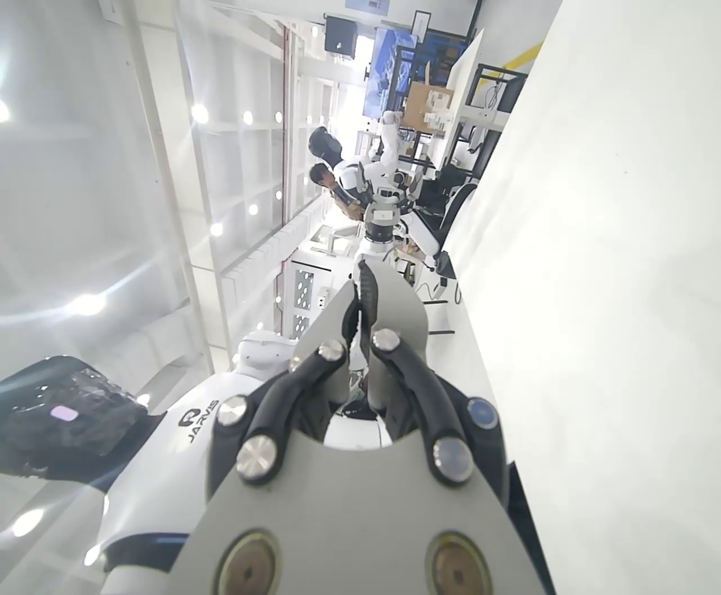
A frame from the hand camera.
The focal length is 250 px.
How far does the camera sit from the spot at column 230, row 256?

Roughly 4.00 m from the viewpoint.

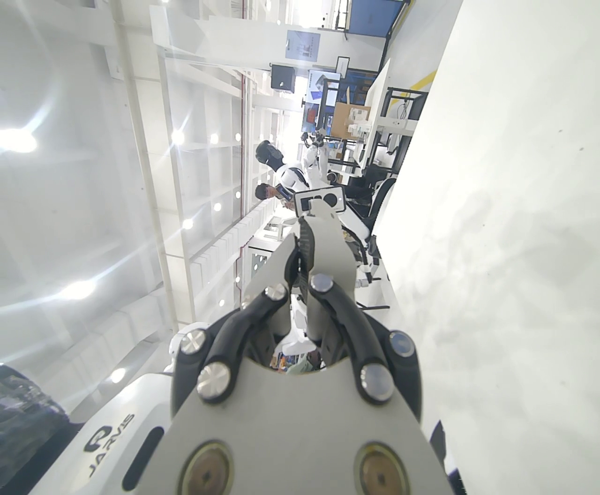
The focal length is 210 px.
How far does the camera sit from the spot at column 104, row 94?

Roughly 2.58 m from the viewpoint.

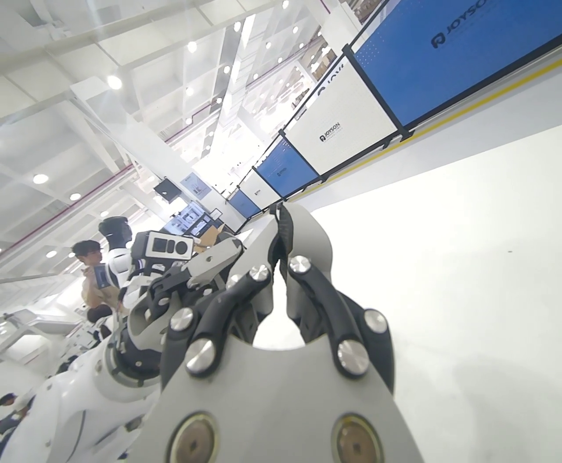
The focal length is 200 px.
How far does the camera sit from the spot at column 191, row 45?

Roughly 3.76 m from the viewpoint.

